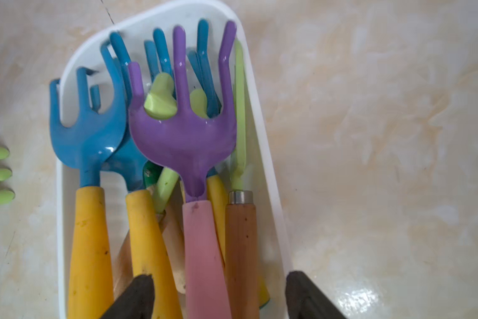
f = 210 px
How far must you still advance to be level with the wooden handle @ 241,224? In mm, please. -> 52 mm.
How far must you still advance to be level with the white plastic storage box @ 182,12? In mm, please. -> 143 mm.
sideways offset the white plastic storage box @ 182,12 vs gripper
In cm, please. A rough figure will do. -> Maybe 3 cm left.
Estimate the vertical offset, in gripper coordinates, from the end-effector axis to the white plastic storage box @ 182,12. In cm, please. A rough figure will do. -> Go 12 cm up.
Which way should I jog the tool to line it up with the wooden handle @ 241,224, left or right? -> The wooden handle @ 241,224? right.
